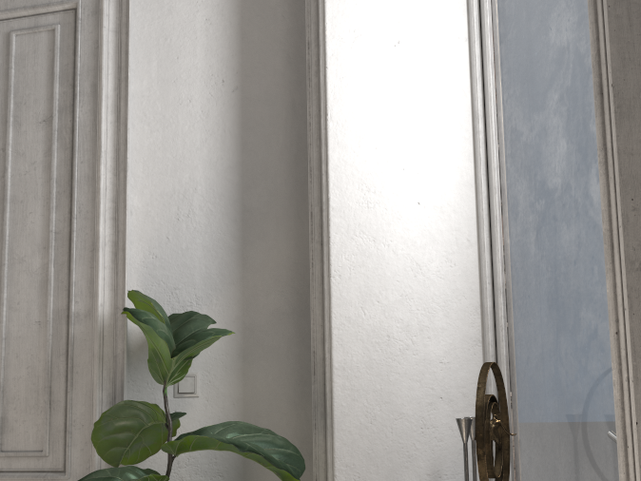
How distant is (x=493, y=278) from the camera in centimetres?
251

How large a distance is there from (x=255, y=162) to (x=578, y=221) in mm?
1273

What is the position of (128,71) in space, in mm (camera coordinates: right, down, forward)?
(-637, -560, 2857)

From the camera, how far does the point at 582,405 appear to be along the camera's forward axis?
1.92 metres

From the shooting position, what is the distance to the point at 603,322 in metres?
1.83

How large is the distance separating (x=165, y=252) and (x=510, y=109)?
120 centimetres

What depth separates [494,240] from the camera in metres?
2.51

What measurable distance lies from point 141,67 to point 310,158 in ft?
2.35

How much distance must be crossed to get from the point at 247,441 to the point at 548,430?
32.0 inches

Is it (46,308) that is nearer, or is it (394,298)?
(394,298)

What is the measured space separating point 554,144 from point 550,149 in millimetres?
32

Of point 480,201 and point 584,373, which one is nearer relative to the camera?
point 584,373

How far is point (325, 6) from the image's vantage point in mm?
2649

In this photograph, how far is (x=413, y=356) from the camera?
8.11 feet

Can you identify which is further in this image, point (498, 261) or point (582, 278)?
point (498, 261)

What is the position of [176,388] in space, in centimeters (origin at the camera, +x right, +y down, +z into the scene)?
(-47, 48, 272)

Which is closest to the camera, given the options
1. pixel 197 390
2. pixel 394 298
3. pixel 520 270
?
pixel 520 270

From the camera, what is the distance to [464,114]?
104 inches

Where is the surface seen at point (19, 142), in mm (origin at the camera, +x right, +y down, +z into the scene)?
(-1043, -340, 2978)

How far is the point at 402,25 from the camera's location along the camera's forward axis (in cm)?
267

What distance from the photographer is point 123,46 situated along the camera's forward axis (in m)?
2.90

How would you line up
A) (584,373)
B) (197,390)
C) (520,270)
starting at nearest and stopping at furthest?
(584,373) < (520,270) < (197,390)

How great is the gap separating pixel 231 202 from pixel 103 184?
42cm
